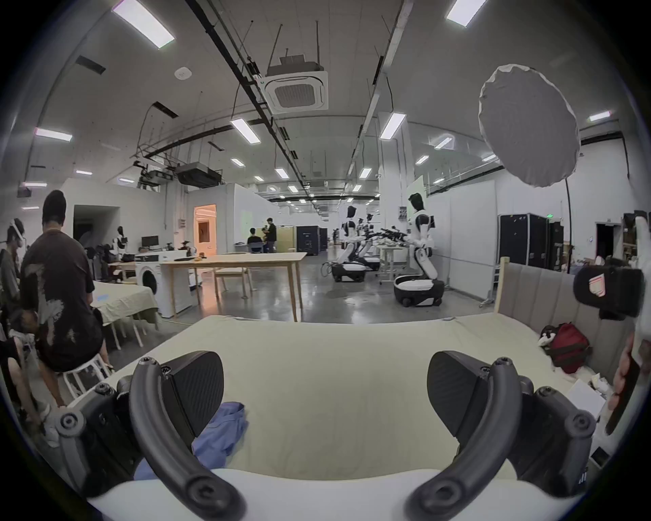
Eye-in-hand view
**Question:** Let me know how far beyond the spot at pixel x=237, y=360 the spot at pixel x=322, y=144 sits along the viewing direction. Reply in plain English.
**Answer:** The spot at pixel x=322, y=144 sits deeper in the scene than the spot at pixel x=237, y=360, by 6.27 m.

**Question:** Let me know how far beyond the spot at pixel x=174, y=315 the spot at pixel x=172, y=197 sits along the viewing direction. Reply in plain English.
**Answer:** The spot at pixel x=172, y=197 sits deeper in the scene than the spot at pixel x=174, y=315, by 3.64 m.

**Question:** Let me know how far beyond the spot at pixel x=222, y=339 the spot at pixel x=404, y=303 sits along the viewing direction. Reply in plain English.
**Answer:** The spot at pixel x=404, y=303 sits deeper in the scene than the spot at pixel x=222, y=339, by 1.58 m.

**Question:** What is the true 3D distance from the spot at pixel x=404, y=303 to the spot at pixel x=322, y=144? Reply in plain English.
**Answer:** Measured point to point, the spot at pixel x=404, y=303 and the spot at pixel x=322, y=144 are 7.11 m apart.

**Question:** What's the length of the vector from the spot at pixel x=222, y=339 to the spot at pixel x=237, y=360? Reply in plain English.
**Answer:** Straight-line distance, the spot at pixel x=222, y=339 to the spot at pixel x=237, y=360: 0.22 m.

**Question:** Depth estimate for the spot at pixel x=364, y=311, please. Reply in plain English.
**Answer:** The spot at pixel x=364, y=311 appears at a camera distance of 2.44 m.

